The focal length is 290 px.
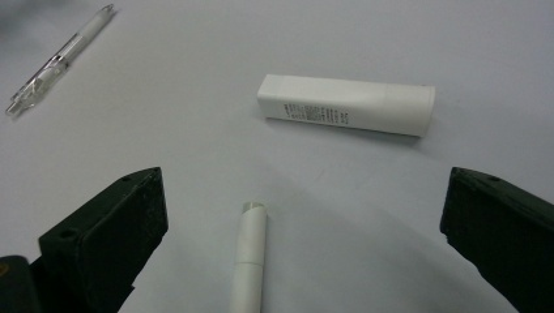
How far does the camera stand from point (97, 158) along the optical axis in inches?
7.24

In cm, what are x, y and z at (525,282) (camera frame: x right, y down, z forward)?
(5.5, 2.8, 6.3)

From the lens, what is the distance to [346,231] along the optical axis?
127 millimetres

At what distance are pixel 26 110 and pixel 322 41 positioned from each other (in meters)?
0.243

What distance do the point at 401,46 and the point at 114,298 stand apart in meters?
0.196

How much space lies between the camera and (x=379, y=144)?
147 millimetres

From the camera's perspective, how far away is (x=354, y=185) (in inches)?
5.43

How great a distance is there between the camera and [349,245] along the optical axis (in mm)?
124

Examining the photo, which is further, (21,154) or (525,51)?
(21,154)

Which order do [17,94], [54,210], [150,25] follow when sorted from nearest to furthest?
[54,210] < [17,94] < [150,25]

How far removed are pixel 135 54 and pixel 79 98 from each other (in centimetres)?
5.8

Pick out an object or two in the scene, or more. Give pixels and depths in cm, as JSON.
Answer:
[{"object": "stick", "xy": [252, 260], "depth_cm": 12.1}, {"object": "tube", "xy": [346, 103], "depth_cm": 14.0}]

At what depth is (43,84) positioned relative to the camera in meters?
0.236

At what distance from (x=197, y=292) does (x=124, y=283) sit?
0.065 metres

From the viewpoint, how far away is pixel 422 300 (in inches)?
4.23

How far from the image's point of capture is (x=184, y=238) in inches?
5.57

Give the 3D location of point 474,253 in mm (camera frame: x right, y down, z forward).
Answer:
(53, 26, 76)

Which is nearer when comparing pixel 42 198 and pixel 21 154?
pixel 42 198
